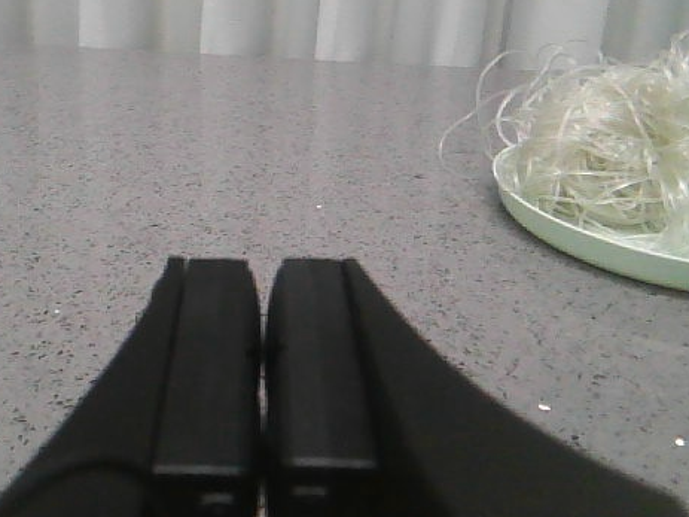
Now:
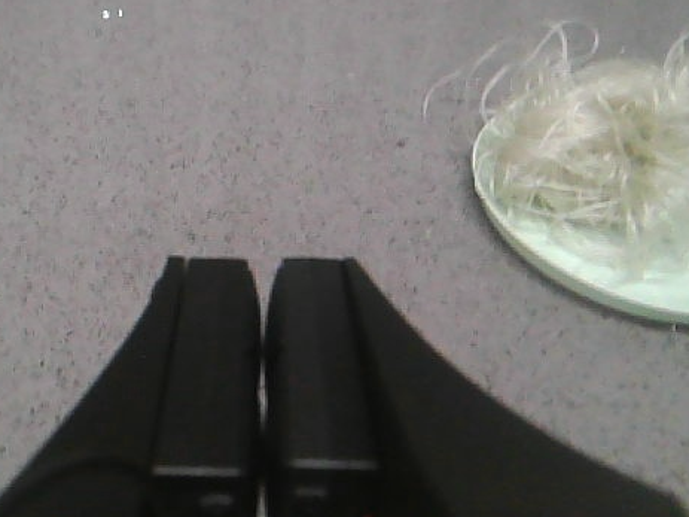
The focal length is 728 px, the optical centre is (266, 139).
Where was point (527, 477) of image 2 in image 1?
on the gripper
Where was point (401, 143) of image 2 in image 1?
[418, 176]
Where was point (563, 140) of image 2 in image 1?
[582, 124]
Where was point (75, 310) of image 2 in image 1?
[82, 277]
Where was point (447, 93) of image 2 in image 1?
[460, 146]
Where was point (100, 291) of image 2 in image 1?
[110, 264]
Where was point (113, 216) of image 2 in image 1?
[126, 215]
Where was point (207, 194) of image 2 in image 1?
[223, 203]
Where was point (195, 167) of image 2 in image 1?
[211, 186]
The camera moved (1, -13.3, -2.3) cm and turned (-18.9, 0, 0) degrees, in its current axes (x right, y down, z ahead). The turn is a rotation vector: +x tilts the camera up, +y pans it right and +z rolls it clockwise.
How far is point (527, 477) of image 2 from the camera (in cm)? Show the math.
In image 1: it moves with the camera, so can't triangulate
Depth ≈ 6.3 cm
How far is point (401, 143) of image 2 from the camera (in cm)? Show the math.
In image 1: (418, 176)
Lens distortion: small
Without the rotation = (418, 176) rotated by (18.9, 0, 0) degrees = (424, -70)
Shift in y = -70 − 143 = -213 px
Pixels from centre = -70 − 139 = -209 px
Depth = (focal length × move down − pixels from centre × move ahead) / shift = (728 × (-13.3) − (-209) × (-2.3)) / (-213) = (-9682.4 − 480.7) / (-213) = -10163.1 / (-213) = 47.7 cm
